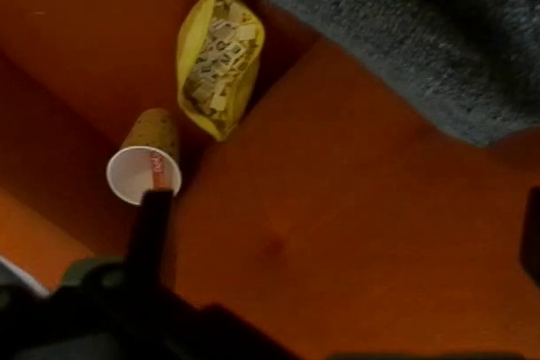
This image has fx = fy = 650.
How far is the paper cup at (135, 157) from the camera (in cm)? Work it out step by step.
Physical span ≈ 8.1 cm
Opposite edges: (110, 160), (178, 154)
Span in pixels = √((178 − 110)² + (160 − 154)²) = 68 px
Distance from the camera = focal length × physical span ÷ span in pixels = 650 × 8.1 ÷ 68 = 77.4 cm
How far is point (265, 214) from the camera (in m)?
0.663
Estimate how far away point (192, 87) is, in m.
0.802
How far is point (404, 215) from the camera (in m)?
0.550
